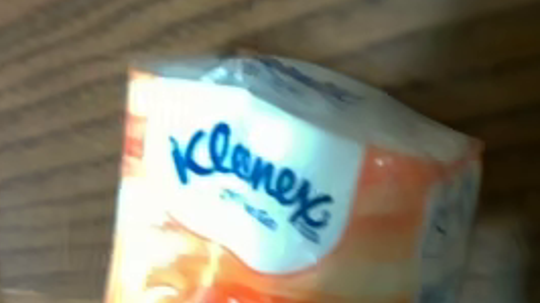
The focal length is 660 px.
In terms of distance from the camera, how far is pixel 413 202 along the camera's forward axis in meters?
0.090

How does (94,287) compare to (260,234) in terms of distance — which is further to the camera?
(94,287)

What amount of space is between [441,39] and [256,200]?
41 millimetres

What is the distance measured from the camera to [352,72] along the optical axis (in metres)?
0.114

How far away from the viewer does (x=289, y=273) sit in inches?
3.69

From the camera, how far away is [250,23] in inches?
4.85

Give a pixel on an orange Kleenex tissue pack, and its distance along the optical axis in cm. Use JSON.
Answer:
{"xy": [271, 287], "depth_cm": 9.6}

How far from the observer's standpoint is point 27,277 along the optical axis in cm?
17.1

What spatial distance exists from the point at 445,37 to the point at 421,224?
32 millimetres

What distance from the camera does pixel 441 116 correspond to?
0.107 meters

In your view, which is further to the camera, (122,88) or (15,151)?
(15,151)

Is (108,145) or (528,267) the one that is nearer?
(528,267)

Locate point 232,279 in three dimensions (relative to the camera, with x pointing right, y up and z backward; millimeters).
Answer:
(-5, -19, -99)

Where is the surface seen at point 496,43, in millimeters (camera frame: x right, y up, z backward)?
(36, 17, -100)

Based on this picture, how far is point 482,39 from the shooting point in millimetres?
101

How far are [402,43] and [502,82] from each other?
0.018m

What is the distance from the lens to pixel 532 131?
100 mm
